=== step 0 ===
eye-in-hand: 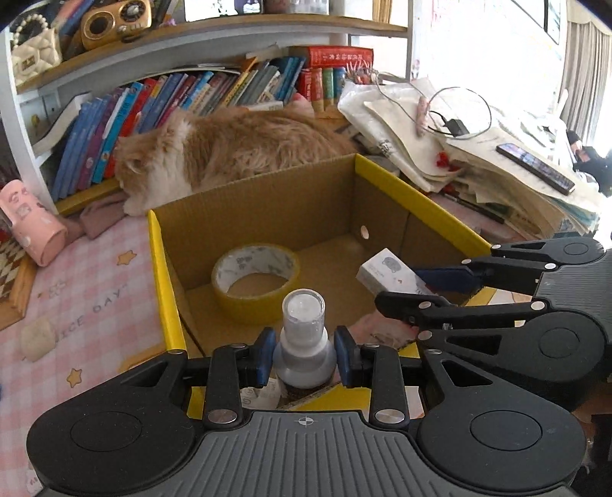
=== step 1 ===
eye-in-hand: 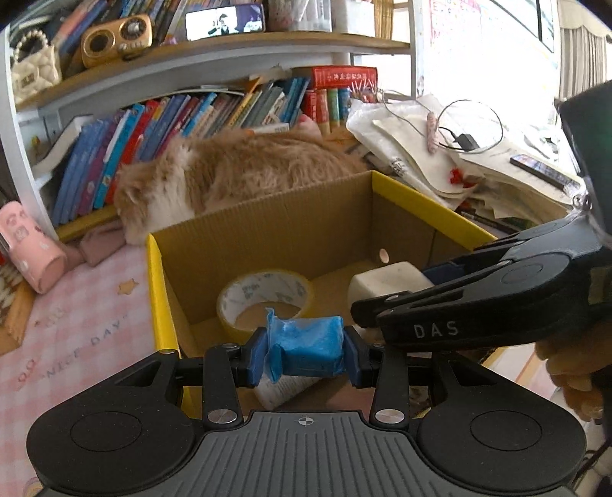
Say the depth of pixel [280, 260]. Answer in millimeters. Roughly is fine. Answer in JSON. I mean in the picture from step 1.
{"result_mm": 292}
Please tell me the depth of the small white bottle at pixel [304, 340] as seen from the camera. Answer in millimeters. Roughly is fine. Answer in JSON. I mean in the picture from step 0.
{"result_mm": 119}
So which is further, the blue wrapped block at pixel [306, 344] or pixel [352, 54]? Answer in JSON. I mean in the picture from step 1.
{"result": "pixel [352, 54]"}
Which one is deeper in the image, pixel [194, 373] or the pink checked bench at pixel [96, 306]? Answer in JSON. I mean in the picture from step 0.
{"result": "pink checked bench at pixel [96, 306]"}
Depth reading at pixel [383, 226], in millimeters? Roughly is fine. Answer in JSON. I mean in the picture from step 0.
{"result_mm": 313}
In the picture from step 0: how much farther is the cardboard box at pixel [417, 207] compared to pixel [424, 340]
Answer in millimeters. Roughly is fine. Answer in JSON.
{"result_mm": 134}
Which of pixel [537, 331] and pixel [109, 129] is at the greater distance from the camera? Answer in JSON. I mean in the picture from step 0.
{"result": "pixel [109, 129]"}
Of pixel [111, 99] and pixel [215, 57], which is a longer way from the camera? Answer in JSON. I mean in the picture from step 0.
{"result": "pixel [215, 57]"}
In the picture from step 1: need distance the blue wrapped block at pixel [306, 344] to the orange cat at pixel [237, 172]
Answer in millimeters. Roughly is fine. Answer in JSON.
{"result_mm": 303}
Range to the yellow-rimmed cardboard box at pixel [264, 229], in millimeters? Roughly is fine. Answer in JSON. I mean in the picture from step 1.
{"result_mm": 264}
